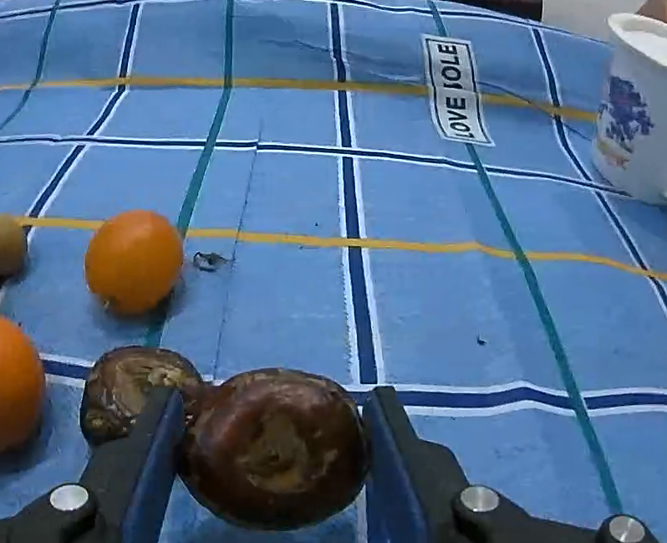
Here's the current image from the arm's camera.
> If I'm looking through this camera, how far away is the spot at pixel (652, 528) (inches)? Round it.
Approximately 5 inches.
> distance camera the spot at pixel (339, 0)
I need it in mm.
Approximately 338 millimetres.
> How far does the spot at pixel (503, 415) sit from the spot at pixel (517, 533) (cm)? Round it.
Approximately 9 centimetres.
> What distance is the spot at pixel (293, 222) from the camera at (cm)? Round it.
Approximately 23 centimetres.
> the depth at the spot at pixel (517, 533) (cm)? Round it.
Approximately 7 centimetres.
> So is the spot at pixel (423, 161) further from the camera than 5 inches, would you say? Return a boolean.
True
